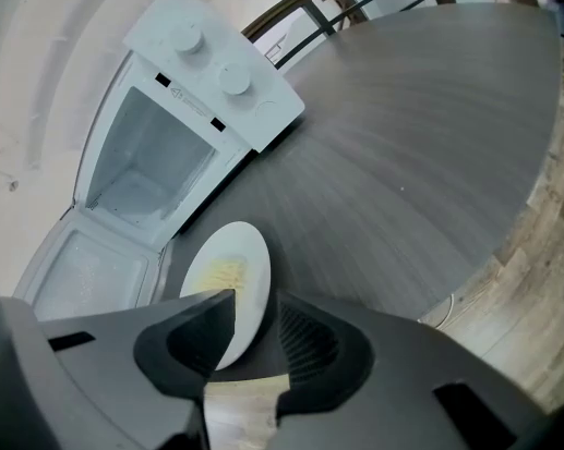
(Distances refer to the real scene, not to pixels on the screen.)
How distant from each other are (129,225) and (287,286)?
1.324 feet

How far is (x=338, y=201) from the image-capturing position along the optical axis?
130 mm

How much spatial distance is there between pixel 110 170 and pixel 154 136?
0.536 feet

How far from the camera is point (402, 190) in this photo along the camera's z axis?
0.328 ft

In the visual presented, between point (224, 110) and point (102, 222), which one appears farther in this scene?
point (102, 222)

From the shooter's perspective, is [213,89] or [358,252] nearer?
[358,252]

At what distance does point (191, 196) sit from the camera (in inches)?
10.95

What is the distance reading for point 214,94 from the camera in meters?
0.156

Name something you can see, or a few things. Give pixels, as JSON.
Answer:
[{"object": "plate", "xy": [228, 277]}]

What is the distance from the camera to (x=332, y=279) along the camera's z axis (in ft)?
0.348

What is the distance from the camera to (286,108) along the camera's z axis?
0.640 feet

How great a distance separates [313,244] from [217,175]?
8.57 inches

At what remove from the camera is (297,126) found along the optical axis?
0.766 feet

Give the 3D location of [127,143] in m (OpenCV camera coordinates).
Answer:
(-0.396, -0.210, 0.284)

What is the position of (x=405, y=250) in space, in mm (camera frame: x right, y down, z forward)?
(70, 15, 85)

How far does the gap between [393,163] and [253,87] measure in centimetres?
17.9

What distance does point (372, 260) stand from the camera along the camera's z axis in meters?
0.095

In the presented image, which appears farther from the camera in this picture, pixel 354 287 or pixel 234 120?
pixel 234 120
